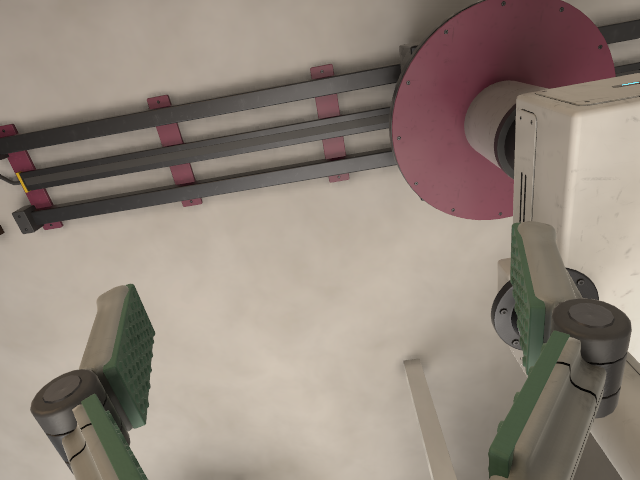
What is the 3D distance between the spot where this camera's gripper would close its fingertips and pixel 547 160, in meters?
0.271

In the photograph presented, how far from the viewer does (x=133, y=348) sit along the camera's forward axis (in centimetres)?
13.4

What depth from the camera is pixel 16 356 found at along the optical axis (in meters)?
1.519

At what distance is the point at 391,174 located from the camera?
3.988 ft

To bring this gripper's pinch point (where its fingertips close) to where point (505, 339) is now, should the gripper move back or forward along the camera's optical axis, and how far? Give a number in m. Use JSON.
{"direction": "forward", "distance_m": 0.218}

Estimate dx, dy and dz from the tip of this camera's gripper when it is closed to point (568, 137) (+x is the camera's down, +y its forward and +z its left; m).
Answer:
(-0.090, 0.145, -0.180)

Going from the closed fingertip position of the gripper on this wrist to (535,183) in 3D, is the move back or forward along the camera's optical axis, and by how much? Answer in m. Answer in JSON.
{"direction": "forward", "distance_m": 0.208}

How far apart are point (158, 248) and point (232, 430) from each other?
33.42 inches

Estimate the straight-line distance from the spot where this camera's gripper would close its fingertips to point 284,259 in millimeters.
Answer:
1190

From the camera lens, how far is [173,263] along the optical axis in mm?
1347

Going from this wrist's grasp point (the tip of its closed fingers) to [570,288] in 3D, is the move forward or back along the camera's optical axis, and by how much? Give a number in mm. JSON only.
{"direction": "back", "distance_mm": 47}

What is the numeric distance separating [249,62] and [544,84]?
70.0 cm

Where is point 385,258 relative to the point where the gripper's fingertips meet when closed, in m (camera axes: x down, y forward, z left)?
(0.044, 1.181, -0.211)

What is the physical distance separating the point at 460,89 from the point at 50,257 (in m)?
1.307

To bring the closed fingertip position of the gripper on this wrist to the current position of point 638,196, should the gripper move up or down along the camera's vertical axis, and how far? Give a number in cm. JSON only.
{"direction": "up", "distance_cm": 4.9}

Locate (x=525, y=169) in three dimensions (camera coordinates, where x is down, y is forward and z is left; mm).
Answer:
(-64, 378, -187)

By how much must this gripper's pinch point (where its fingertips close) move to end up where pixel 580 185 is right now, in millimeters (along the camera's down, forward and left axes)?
(-57, 155, -196)

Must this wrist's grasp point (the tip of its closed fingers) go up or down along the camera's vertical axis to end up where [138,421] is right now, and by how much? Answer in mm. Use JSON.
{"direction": "down", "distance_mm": 38}

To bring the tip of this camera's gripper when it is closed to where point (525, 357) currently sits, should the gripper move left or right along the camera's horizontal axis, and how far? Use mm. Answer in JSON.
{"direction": "right", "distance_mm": 57}

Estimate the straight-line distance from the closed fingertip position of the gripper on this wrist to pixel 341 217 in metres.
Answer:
1.123
